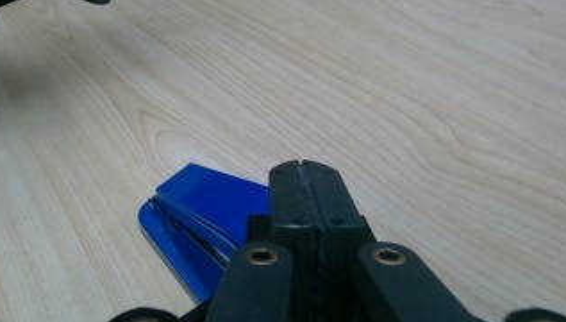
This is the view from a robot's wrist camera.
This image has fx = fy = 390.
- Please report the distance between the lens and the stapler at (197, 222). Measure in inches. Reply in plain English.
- It's 7.1in away.
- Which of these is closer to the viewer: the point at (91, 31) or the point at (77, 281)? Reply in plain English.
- Should be the point at (77, 281).
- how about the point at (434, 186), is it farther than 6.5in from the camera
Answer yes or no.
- Yes
